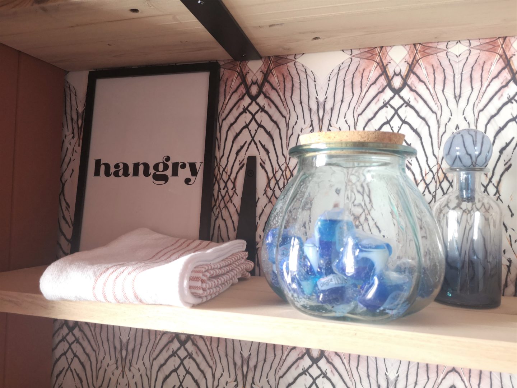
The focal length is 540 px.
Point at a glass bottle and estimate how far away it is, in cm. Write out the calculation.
Location: (470, 225)
Endpoints: (466, 129), (473, 306)
Apparent span = sqrt((473 - 466)**2 + (306 - 129)**2) = 177 px
Real span ~ 19.1 cm
Depth = focal length * real span / apparent span = 540 * 19.1 / 177 = 58.3 cm
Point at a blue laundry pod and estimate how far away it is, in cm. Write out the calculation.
Location: (362, 256)
Endpoints: (334, 270), (389, 243)
Apparent span = sqrt((389 - 334)**2 + (270 - 243)**2) = 61 px
Real span ~ 5.5 cm
Depth = focal length * real span / apparent span = 540 * 5.5 / 61 = 48.7 cm
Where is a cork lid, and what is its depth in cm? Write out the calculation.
Location: (352, 137)
Endpoints: (299, 137), (405, 136)
Apparent span = sqrt((405 - 299)**2 + (137 - 136)**2) = 106 px
Real span ~ 10.1 cm
Depth = focal length * real span / apparent span = 540 * 10.1 / 106 = 51.5 cm
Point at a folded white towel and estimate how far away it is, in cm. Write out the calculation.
Location: (148, 270)
Endpoints: (40, 279), (252, 264)
Apparent span = sqrt((252 - 40)**2 + (279 - 264)**2) = 213 px
Real span ~ 22.4 cm
Depth = focal length * real span / apparent span = 540 * 22.4 / 213 = 56.8 cm
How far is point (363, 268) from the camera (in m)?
0.485
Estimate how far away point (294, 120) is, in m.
0.734
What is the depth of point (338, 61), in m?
0.725
